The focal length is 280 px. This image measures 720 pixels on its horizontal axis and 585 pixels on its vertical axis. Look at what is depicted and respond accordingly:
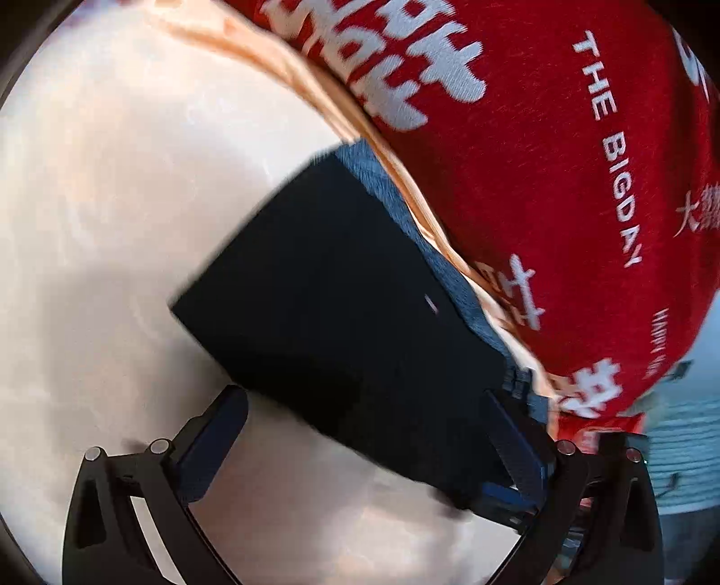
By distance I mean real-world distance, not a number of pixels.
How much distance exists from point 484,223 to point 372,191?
12.3 cm

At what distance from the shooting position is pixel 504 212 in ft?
0.754

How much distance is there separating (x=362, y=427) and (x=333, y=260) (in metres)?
0.114

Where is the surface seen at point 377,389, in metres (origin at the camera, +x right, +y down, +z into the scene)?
(0.010, 0.058, 0.188)

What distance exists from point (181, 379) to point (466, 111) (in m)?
0.257

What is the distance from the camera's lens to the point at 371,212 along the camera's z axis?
188 millimetres

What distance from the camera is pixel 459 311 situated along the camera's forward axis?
0.266 m

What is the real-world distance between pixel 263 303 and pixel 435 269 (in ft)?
0.510

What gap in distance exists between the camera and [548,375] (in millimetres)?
459

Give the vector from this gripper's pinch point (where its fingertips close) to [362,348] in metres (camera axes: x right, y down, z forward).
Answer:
(-0.001, -0.007, 0.050)

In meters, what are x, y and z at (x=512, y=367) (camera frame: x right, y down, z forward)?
(0.200, 0.082, 0.331)

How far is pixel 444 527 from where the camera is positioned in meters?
0.244

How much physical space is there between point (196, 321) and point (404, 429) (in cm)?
17.0

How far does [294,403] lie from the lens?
153mm

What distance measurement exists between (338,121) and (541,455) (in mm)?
251

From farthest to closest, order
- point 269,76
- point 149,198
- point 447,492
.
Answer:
point 447,492
point 269,76
point 149,198

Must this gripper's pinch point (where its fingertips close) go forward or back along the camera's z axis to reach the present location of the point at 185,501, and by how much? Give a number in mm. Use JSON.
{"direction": "back", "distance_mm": 78}

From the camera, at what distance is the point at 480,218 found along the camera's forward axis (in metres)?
0.240

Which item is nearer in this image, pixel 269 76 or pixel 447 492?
pixel 269 76

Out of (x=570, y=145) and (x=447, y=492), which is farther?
(x=447, y=492)

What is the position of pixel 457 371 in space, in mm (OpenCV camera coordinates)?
(93, 64, 259)

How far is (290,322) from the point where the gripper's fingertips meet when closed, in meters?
0.050

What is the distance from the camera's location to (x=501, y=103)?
156 mm

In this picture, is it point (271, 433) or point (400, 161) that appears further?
point (400, 161)

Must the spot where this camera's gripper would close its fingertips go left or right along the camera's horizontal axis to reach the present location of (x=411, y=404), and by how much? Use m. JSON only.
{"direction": "right", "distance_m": 0.039}

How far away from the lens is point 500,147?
18.5cm

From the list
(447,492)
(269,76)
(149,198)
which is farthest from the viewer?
(447,492)
